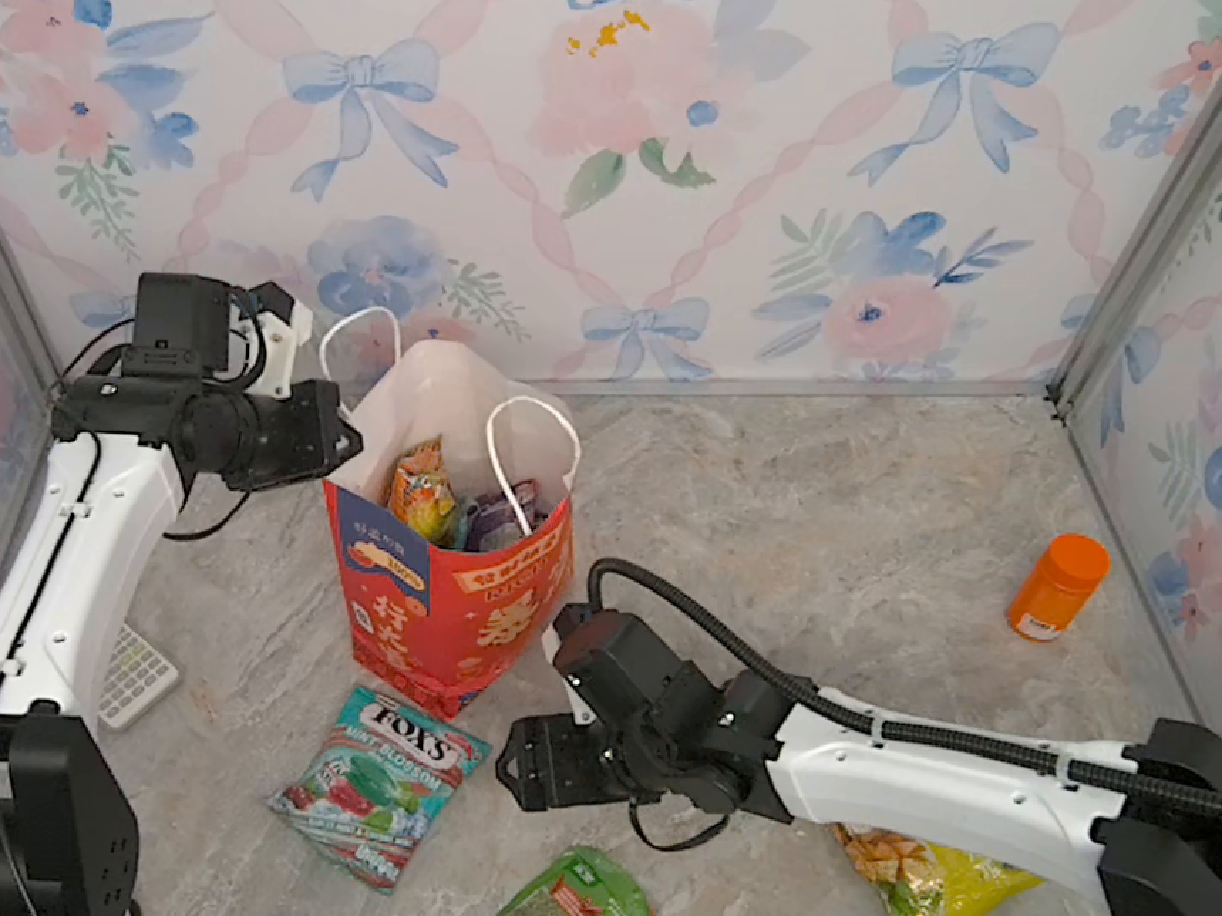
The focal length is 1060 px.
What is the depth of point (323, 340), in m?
0.80
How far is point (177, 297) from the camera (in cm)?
66.2
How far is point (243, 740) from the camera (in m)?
0.96
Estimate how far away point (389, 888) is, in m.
0.86
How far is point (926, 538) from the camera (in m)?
1.10
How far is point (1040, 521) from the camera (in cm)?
111.8
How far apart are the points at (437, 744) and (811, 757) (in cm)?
42.5
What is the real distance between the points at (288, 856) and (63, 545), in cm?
45.3
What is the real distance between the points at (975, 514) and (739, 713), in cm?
62.2
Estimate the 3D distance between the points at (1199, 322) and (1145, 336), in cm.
9.0
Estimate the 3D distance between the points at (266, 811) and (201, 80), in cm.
66.2
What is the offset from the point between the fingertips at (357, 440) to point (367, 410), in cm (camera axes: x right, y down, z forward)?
0.7, -2.5, 0.9
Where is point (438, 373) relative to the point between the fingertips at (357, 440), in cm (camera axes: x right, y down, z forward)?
6.3, -6.0, 4.9
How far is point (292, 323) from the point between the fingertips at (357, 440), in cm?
11.3
